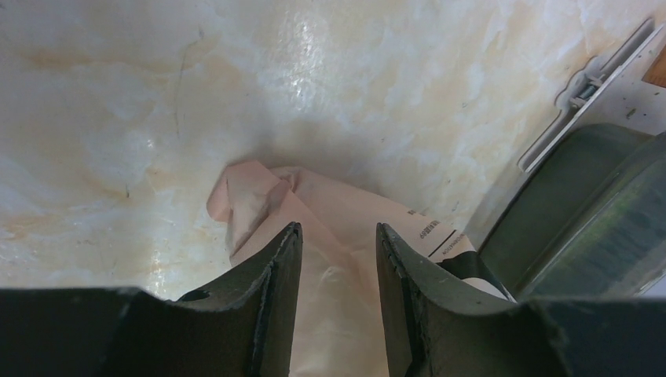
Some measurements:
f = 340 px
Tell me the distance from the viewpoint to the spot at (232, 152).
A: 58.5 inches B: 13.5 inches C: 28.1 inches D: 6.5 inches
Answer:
D
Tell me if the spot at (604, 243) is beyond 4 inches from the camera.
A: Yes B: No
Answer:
A
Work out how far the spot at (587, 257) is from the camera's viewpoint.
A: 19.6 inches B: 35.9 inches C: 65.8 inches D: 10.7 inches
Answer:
D
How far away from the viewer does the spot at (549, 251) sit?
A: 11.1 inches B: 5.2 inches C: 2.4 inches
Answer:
A
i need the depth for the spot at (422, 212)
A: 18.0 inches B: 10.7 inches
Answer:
B
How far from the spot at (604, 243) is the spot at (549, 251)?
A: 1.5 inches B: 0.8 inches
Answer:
A
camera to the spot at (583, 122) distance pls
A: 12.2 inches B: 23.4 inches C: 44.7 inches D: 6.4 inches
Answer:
A
